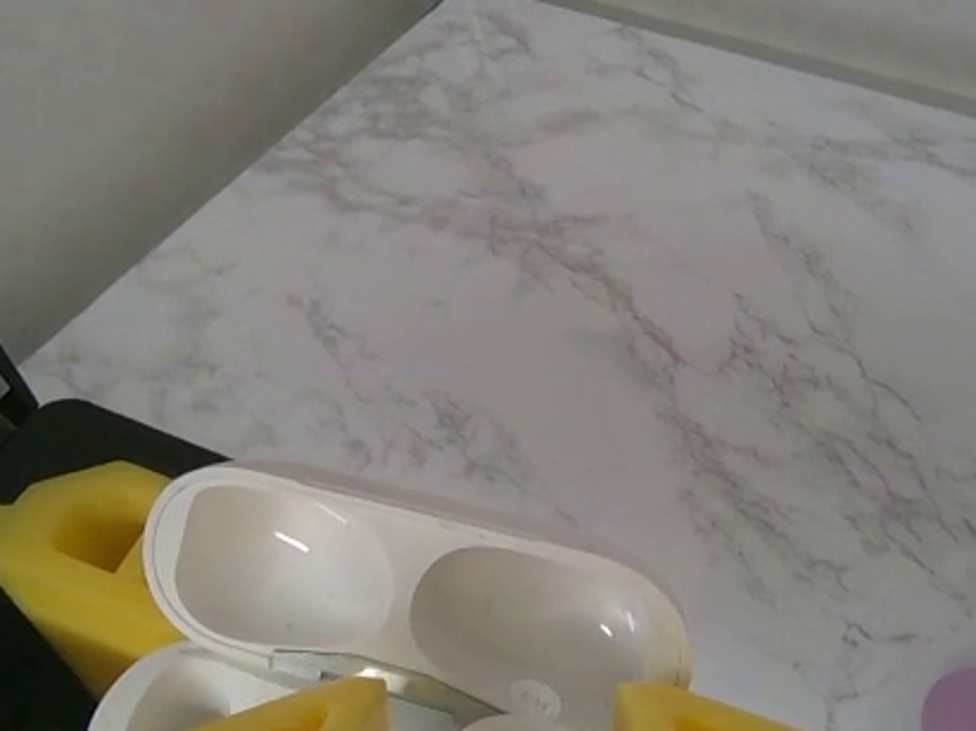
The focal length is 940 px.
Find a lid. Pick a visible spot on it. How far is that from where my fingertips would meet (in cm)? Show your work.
Where the fingertips would meet: pixel (500, 721), depth ≈ 9.3 cm
Lid: pixel (309, 573), depth ≈ 10.4 cm
Ahead = object depth - fingertip depth = 10.4 - 9.3 = 1.1 cm
Right of the fingertips ≈ -2.1 cm
Down from the fingertips ≈ -1.2 cm
Straight-line distance = √(ahead² + right² + down²) = √(1.1² + (-2.1)² + (-1.2)²) = 2.7 cm
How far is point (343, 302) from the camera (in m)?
0.610
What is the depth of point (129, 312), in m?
0.663
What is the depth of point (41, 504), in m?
0.115
